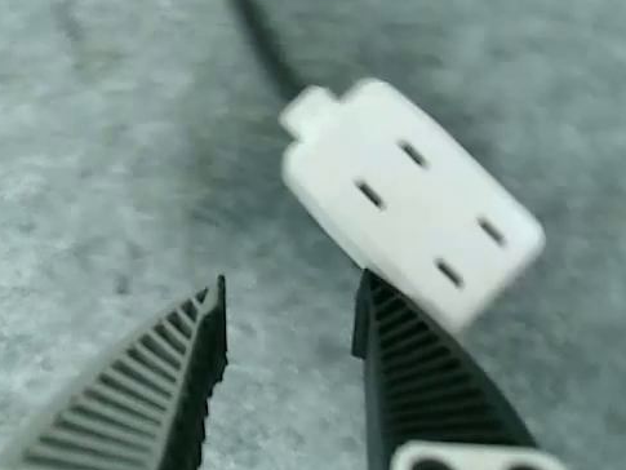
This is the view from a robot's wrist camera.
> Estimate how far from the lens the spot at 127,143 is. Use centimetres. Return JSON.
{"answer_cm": 14.2}
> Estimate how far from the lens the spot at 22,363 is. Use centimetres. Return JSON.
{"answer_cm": 15.5}
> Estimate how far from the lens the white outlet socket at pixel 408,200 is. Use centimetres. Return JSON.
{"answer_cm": 11.2}
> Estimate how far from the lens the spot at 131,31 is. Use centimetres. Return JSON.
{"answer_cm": 13.7}
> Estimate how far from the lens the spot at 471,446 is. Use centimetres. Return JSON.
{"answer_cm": 8.4}
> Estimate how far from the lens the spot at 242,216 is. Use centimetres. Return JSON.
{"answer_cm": 14.2}
